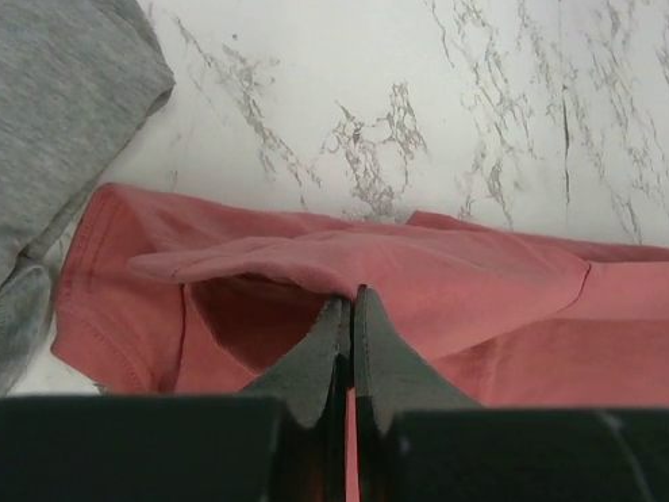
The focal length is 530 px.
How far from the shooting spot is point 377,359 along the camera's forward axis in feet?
0.312

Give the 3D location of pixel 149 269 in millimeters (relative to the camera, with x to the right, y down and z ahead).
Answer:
(-69, 7, 202)

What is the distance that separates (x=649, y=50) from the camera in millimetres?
477

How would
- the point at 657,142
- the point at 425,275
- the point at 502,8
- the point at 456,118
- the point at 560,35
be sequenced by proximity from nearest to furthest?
1. the point at 425,275
2. the point at 456,118
3. the point at 502,8
4. the point at 560,35
5. the point at 657,142

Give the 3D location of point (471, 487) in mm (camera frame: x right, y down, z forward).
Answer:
(8, 14, 31)

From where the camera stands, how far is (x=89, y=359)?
233 millimetres

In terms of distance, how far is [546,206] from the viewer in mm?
385

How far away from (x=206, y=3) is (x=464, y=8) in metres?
0.192

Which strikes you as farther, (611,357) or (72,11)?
(611,357)

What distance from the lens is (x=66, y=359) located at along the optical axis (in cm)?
23.1

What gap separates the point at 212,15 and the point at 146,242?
14.0 centimetres

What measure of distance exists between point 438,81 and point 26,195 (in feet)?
0.852

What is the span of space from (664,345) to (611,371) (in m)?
0.065

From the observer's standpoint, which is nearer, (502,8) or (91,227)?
(91,227)

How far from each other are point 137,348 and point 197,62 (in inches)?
6.05

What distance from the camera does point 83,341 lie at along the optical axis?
231mm

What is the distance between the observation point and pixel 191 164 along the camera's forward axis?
27.8 centimetres

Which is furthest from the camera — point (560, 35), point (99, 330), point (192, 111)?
point (560, 35)

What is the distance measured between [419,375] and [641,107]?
47.6cm

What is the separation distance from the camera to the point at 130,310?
0.782 ft

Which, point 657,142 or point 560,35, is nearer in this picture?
point 560,35

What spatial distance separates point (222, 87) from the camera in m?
0.291

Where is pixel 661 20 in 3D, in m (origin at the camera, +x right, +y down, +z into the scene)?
(0.321, -0.225, 0.494)
